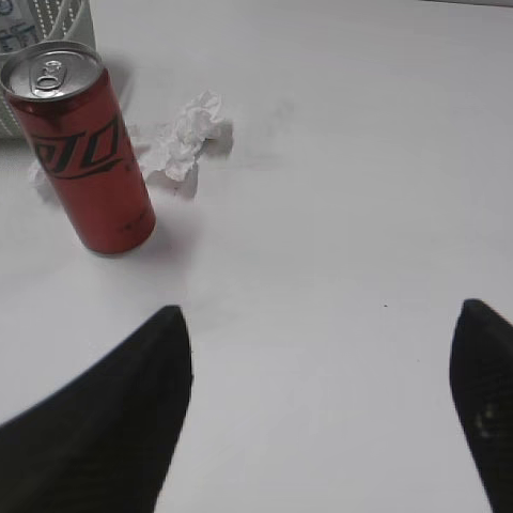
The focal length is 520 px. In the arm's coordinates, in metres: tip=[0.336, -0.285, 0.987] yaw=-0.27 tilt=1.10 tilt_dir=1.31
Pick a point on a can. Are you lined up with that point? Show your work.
Can: pixel (56, 84)
Going straight down, the gripper lands: below the image
Gap right in the image ~ -0.142 m
Gap up in the image ~ 0.188 m
Image right, in the arm's axes = (cos(yaw), sin(yaw)) = (cos(-0.27), sin(-0.27)) = (0.964, -0.267)
Image up, in the arm's axes = (-sin(yaw), cos(yaw)) = (0.267, 0.964)
Move = gap right * image right + gap up * image up = -0.142 * (0.964, -0.267) + 0.188 * (0.267, 0.964) = (-0.087, 0.219) m
Goal = tip + move = (0.336, -0.285) + (-0.087, 0.219) = (0.249, -0.066) m
Length of the move = sqrt((-0.087)**2 + 0.219**2) = 0.236 m
Lined up (within 0.02 m)? 0.236 >= 0.02, so no
